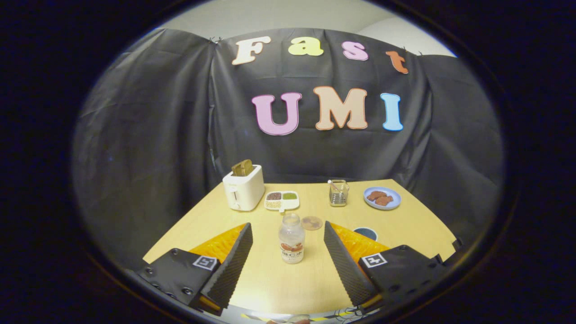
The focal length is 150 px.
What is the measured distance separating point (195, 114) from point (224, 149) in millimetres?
325

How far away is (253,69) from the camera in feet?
2.33

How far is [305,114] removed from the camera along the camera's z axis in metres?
0.81

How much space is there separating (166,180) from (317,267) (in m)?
0.82

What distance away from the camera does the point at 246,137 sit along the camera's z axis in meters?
0.87

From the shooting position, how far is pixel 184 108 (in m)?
0.62

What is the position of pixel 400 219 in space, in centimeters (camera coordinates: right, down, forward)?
(44.6, 24.4, 44.9)

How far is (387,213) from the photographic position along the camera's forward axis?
508 mm

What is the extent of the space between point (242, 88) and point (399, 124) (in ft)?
3.56

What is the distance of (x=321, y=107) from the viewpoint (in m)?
0.79

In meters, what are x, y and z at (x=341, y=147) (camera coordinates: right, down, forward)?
(0.306, -0.145, 0.879)

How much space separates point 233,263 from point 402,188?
0.95m

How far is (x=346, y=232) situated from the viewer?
11.3cm

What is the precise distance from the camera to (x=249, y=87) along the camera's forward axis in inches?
29.81

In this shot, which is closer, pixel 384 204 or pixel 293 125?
pixel 384 204

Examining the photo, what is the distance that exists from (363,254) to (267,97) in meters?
0.91

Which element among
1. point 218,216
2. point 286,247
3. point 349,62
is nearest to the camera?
point 286,247

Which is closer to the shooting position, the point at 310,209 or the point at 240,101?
the point at 310,209

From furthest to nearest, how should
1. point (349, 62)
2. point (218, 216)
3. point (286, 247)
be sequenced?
point (349, 62) → point (218, 216) → point (286, 247)

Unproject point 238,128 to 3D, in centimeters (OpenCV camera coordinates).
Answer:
(-33.8, -27.8, 85.4)

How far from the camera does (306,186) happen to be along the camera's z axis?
0.83m

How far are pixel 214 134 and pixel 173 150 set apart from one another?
1.003 ft

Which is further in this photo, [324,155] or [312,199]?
[324,155]
